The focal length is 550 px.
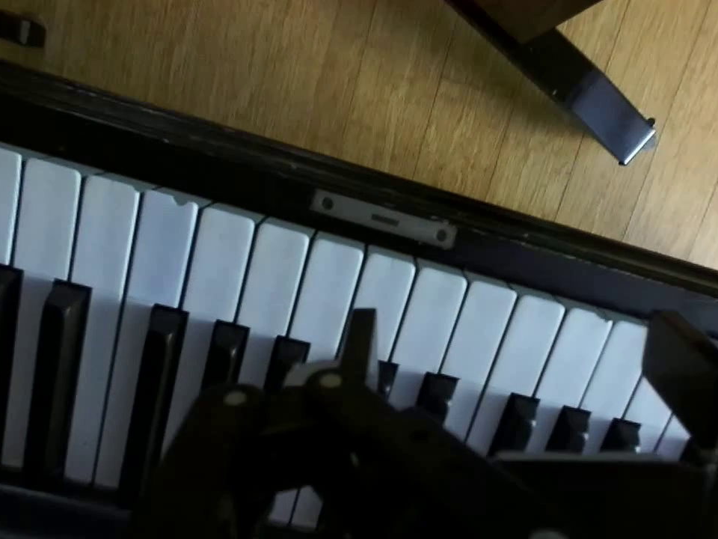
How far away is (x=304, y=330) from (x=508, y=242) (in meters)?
0.103

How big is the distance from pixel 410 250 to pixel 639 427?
141mm

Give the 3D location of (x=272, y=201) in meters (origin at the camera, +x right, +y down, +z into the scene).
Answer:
(-0.039, -0.031, 0.254)

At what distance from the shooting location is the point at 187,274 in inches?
9.56

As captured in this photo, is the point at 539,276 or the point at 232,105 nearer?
the point at 539,276

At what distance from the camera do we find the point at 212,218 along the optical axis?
0.774 feet

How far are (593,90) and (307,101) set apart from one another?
44.8 centimetres

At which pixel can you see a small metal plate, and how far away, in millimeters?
(383, 219), 254 millimeters

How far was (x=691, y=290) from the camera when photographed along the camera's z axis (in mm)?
253

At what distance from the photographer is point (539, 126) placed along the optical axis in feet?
2.999

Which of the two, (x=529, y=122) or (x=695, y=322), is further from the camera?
(x=529, y=122)

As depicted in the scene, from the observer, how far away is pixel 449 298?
9.52 inches

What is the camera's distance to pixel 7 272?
0.797ft

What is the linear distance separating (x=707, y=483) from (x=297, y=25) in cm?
92.3

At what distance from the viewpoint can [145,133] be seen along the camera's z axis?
0.251 metres

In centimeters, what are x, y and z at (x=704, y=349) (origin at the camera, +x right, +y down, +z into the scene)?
(8.3, 1.9, 12.6)

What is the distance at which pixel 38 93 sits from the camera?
257 mm

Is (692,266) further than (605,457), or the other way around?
(692,266)
